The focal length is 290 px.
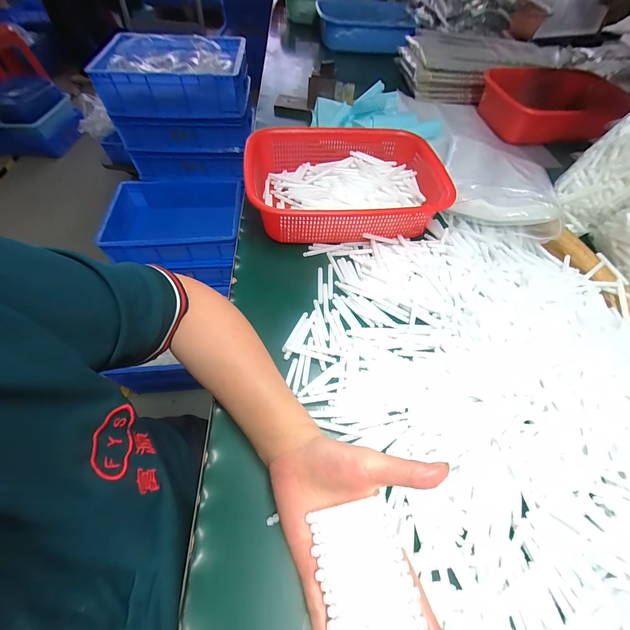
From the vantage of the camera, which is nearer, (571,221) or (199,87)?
(571,221)

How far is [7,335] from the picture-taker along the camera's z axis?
0.494 ft

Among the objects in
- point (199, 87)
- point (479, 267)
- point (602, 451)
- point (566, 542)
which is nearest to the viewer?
point (566, 542)

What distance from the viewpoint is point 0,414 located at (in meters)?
0.151

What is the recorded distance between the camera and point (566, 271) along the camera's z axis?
0.401 meters

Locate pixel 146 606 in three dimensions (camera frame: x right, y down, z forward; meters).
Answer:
(-0.110, 0.191, 0.192)

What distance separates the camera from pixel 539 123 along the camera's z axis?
56.8 cm

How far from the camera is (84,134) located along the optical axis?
54.25 inches

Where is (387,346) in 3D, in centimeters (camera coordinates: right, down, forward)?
(8.5, 3.6, 34.4)

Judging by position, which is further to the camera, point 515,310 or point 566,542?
point 515,310

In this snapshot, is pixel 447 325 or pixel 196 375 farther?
pixel 447 325

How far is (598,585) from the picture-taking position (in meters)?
0.235

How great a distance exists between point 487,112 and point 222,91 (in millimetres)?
708

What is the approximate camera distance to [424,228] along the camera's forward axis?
439 millimetres

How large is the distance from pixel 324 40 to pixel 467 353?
970 mm

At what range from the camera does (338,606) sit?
0.614 feet

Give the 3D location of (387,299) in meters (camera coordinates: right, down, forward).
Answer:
(0.093, -0.020, 0.375)

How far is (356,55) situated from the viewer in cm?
83.3

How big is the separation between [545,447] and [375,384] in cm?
17.1

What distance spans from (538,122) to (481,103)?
0.166 metres

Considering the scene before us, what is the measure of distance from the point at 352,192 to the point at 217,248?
58.1cm

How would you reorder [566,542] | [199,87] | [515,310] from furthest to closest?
1. [199,87]
2. [515,310]
3. [566,542]

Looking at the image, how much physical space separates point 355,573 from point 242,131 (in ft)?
3.522
